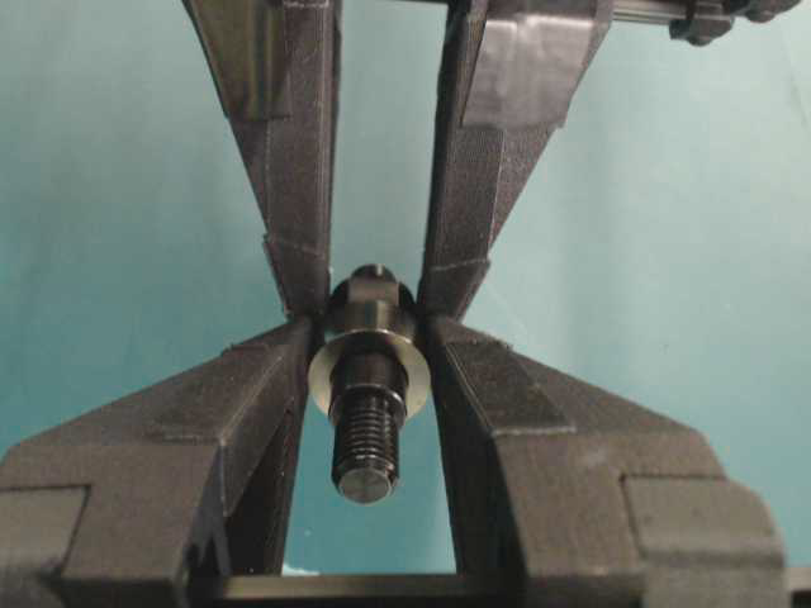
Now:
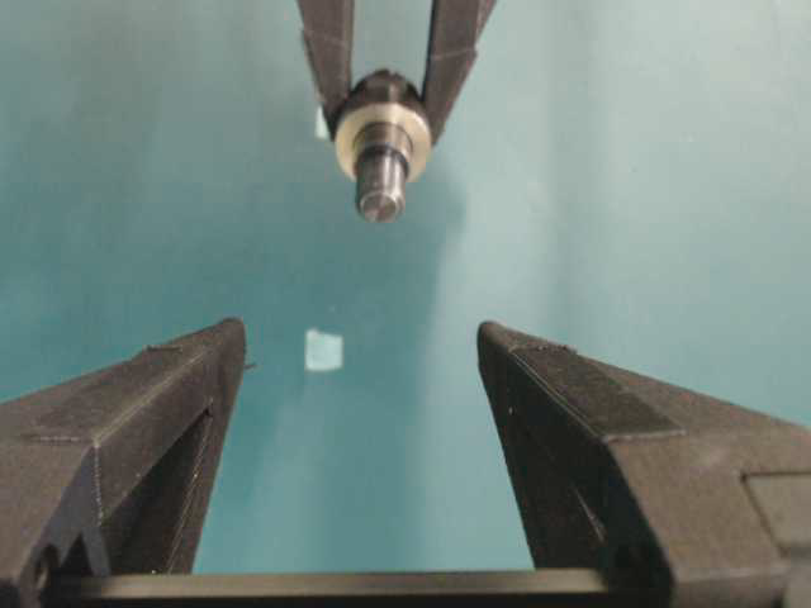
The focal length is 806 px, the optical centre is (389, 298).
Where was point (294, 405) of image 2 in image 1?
out of view
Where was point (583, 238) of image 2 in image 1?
hidden
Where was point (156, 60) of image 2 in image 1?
[106, 212]
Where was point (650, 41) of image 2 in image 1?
[673, 183]
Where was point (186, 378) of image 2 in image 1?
on the gripper
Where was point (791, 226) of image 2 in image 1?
out of view
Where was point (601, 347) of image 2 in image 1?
hidden
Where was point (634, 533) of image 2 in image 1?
on the gripper
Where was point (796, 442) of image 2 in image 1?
on the gripper
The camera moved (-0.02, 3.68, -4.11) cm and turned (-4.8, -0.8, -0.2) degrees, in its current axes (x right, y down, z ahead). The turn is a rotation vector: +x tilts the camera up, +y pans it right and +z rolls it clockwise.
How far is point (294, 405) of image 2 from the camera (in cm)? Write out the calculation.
Same point in image 1: out of view, so can't triangulate
Depth ≈ 25.2 cm
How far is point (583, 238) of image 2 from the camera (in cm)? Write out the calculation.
Same point in image 1: hidden, so can't triangulate
Depth ≈ 27.6 cm
